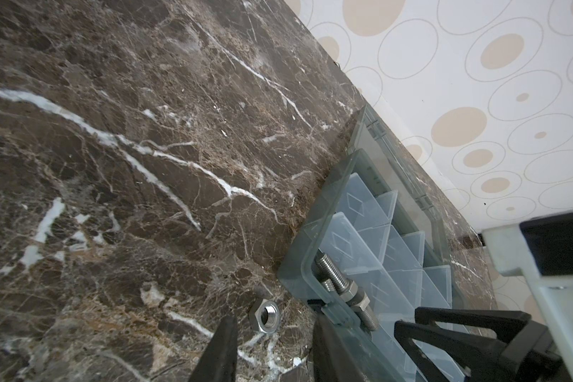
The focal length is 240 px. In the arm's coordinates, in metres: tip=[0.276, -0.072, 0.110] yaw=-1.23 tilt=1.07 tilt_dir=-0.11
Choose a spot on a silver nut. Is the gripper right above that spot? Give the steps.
Silver nut: at (263, 314)
Spot straight below the gripper: (179, 326)
Error right in the picture ≈ 0.073 m
Error up in the picture ≈ 0.008 m
Picture right, in the arm's axes = (cos(yaw), sin(yaw)) = (cos(-1.23), sin(-1.23)) = (0.334, -0.942)
Picture up, in the arm's axes = (-sin(yaw), cos(yaw)) = (0.942, 0.334)
Move = error right × picture right + error up × picture up = 0.073 × (0.334, -0.942) + 0.008 × (0.942, 0.334) = (0.032, -0.066) m
Target = tip + move = (0.276, -0.072) + (0.032, -0.066) = (0.308, -0.138) m
Length of the move = √(0.032² + (-0.066)²) = 0.073 m
Lined up (within 0.02 m)? 0.073 ≥ 0.02, so no
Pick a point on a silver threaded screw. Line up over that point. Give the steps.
Silver threaded screw: at (323, 261)
Spot straight below the gripper: (179, 326)
Error right in the picture ≈ 0.140 m
Error up in the picture ≈ 0.056 m
Picture right, in the arm's axes = (cos(yaw), sin(yaw)) = (cos(-1.23), sin(-1.23)) = (0.334, -0.942)
Picture up, in the arm's axes = (-sin(yaw), cos(yaw)) = (0.942, 0.334)
Move = error right × picture right + error up × picture up = 0.140 × (0.334, -0.942) + 0.056 × (0.942, 0.334) = (0.100, -0.113) m
Target = tip + move = (0.276, -0.072) + (0.100, -0.113) = (0.376, -0.185) m
Length of the move = √(0.100² + (-0.113)²) = 0.151 m
Lined up before moving (within 0.02 m)? 0.151 ≥ 0.02, so no
